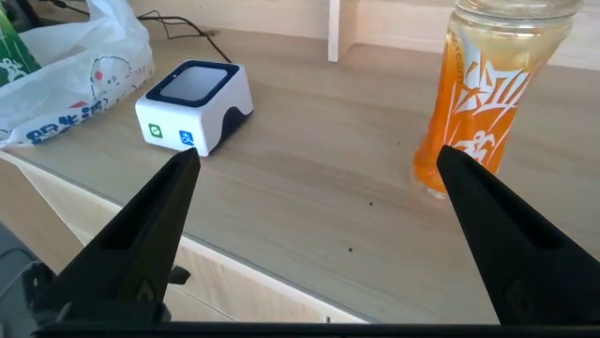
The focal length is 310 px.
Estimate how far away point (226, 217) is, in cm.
27.9
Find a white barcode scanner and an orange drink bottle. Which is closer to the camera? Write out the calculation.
White barcode scanner: pixel (195, 106), depth ≈ 31.6 cm
Orange drink bottle: pixel (495, 94), depth ≈ 20.2 cm
Compare the depths: 20.2 < 31.6
Answer: orange drink bottle
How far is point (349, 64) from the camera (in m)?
0.518
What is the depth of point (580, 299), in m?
0.062
